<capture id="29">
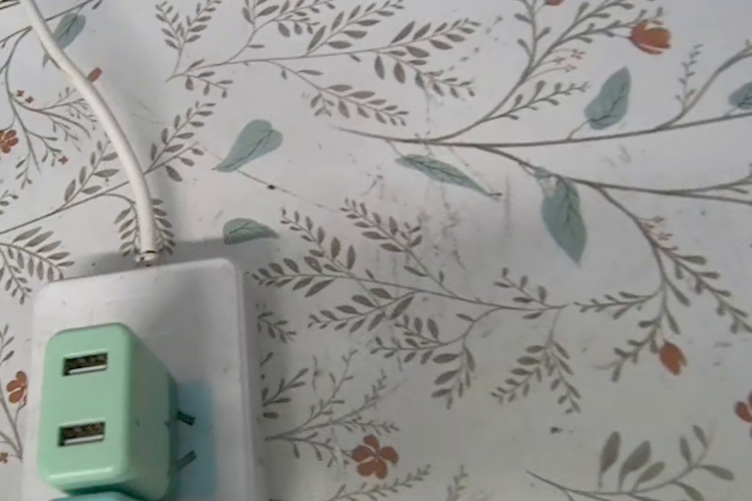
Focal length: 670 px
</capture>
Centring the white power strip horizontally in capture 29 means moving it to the right.
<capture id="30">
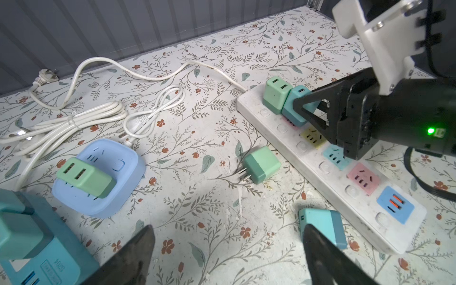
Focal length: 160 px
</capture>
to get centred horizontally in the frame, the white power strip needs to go left.
